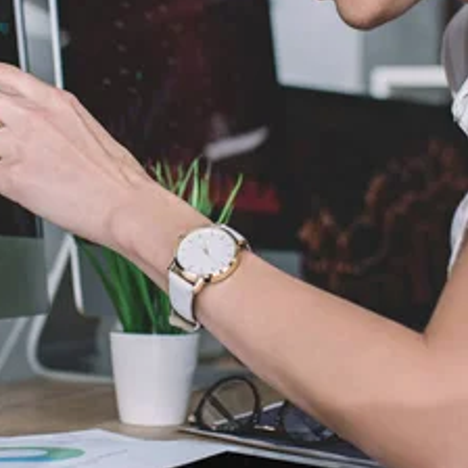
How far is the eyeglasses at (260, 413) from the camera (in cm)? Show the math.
Edge pixels: (189, 418), (336, 435)
Real size ≈ 10.2 cm
Apparent size = √((336 − 189)² + (435 − 418)²) = 148 px
Focal length ≈ 1200 px
Depth = focal length × real size ÷ apparent size = 1200 × 10.2 ÷ 148 = 82.7 cm
